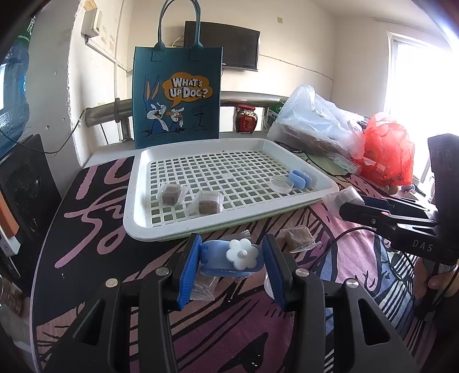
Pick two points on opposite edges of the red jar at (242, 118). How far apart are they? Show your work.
True size ≈ 8.3 cm
Edges: (233, 118), (257, 119)
Apparent size = √((257 - 233)² + (119 - 118)²) = 24 px
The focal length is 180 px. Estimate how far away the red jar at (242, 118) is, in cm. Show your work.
Distance from the camera = focal length · true size / apparent size = 180 · 8.3 / 24 = 62.3 cm
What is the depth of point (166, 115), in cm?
44.0
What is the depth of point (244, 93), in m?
0.595
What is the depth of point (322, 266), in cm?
17.1
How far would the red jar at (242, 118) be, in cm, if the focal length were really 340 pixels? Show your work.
Distance from the camera = focal length · true size / apparent size = 340 · 8.3 / 24 = 117.6 cm
